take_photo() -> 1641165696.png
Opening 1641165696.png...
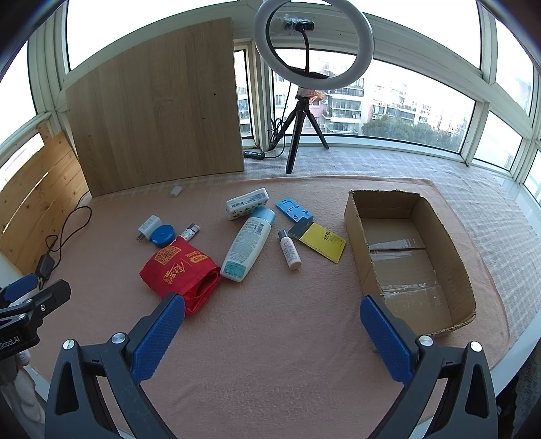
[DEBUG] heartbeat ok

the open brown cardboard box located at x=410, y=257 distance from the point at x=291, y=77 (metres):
0.45
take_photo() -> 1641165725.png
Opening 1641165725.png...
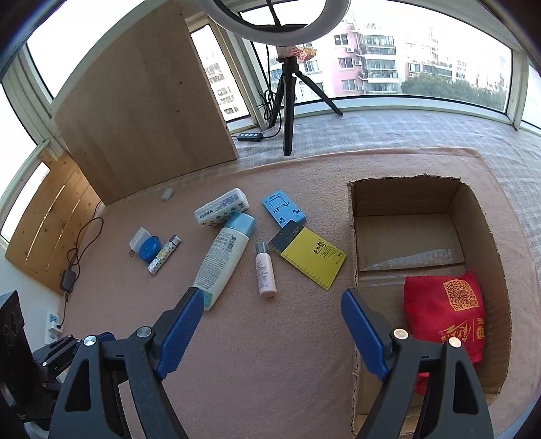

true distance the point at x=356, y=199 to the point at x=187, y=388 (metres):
0.33
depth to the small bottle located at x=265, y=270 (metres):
0.24
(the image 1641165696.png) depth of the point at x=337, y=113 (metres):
0.55
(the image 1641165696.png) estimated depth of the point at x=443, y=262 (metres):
0.26
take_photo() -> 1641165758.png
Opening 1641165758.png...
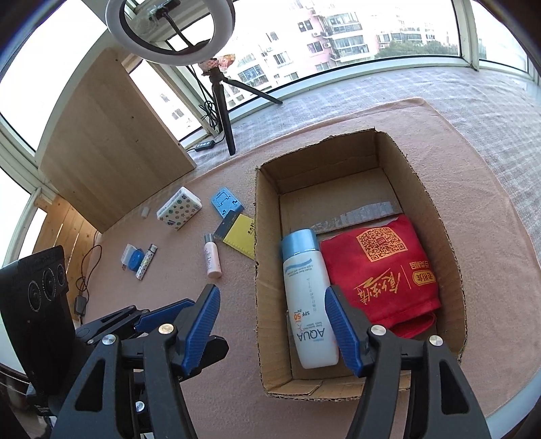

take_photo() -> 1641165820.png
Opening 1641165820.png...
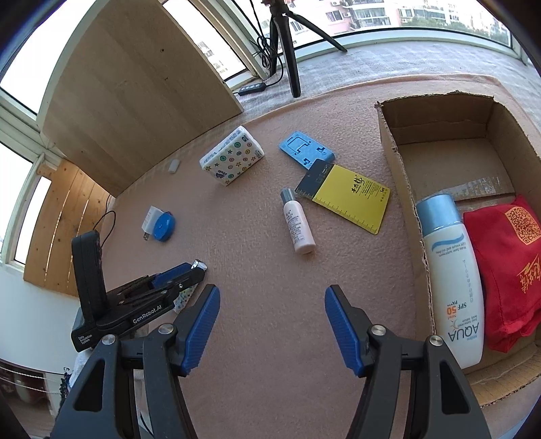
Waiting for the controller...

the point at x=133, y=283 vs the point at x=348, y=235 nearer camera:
point at x=348, y=235
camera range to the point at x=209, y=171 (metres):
0.25
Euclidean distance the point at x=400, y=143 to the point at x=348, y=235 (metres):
0.12
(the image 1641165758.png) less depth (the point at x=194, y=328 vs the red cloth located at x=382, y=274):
point at x=194, y=328
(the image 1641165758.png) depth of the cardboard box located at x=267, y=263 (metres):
0.21
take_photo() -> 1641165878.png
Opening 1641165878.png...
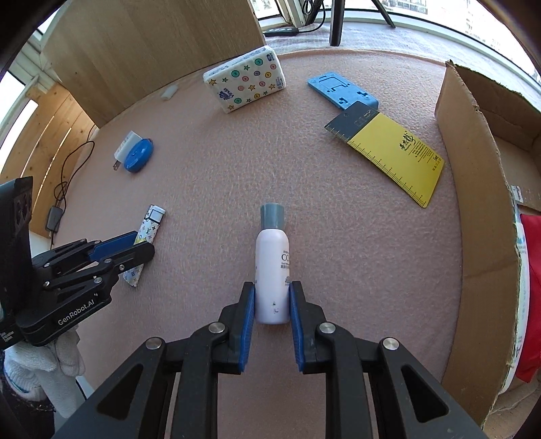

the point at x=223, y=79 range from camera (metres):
0.16
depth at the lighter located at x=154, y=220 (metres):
0.17
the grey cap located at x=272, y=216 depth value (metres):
0.12
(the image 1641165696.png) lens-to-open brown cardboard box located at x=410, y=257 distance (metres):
0.31
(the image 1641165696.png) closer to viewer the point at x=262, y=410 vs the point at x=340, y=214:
point at x=262, y=410
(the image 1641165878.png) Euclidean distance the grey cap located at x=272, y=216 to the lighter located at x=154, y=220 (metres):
0.12
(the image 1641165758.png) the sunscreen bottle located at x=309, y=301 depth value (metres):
0.18
